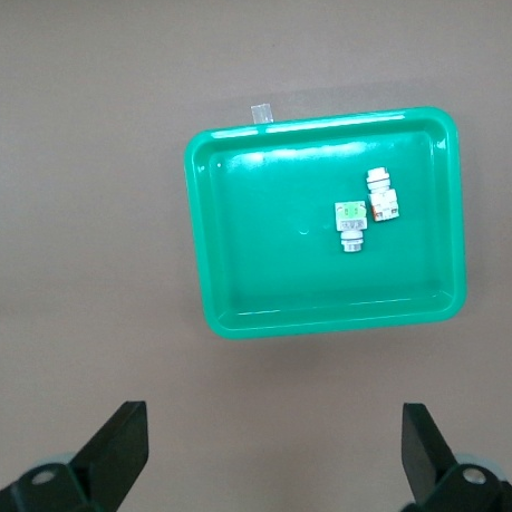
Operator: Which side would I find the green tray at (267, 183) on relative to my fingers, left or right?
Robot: Relative to the end effector, the green tray falls on the left.
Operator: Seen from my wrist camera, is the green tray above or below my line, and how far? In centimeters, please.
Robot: The TCP, moving up or down in the tool frame to center on the green tray, needs to go 11.1 cm up.
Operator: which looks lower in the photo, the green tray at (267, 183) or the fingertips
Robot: The fingertips are lower in the photo.
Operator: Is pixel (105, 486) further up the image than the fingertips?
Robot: No.
